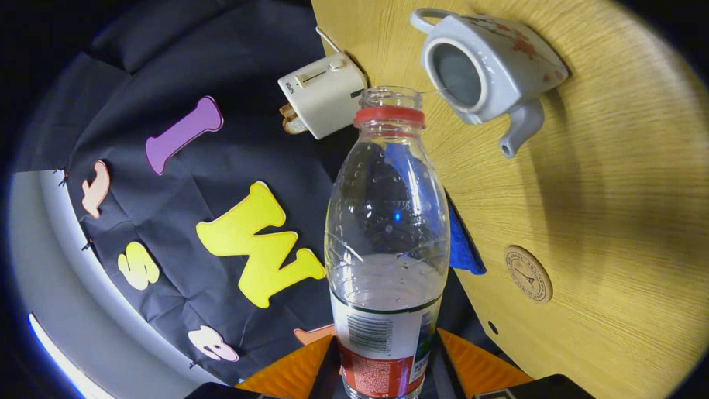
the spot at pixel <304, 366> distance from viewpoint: 9 cm.
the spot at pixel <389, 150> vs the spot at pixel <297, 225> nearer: The spot at pixel <389, 150>.
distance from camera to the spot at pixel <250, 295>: 69 cm.
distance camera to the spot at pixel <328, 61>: 42 cm.
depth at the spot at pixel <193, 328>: 75 cm.
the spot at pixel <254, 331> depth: 72 cm.
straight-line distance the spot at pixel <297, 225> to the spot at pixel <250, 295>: 32 cm.
